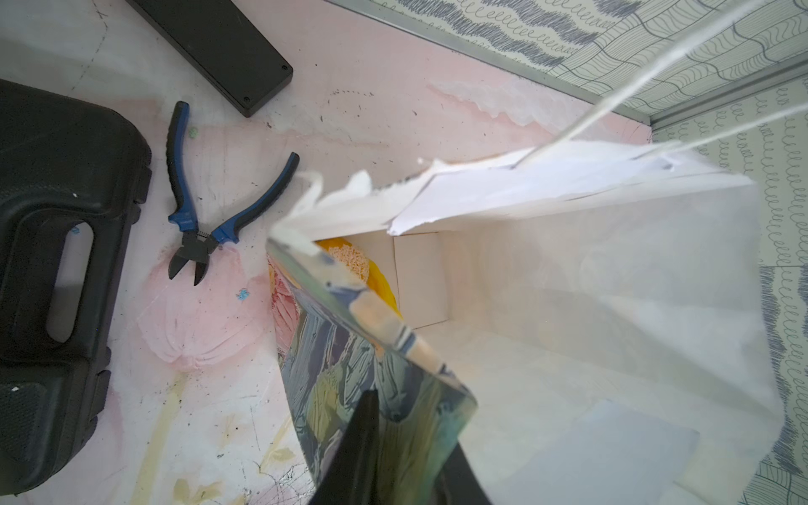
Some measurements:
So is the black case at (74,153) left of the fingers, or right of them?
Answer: Going by the photo, left.
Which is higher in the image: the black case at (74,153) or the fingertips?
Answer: The black case at (74,153) is higher in the image.
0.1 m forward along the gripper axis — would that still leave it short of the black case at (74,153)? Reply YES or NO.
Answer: YES
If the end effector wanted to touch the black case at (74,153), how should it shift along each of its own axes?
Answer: Go 0.211 m to the left, 0.055 m up and 0.128 m forward.
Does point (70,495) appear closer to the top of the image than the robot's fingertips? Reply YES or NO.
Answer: NO.
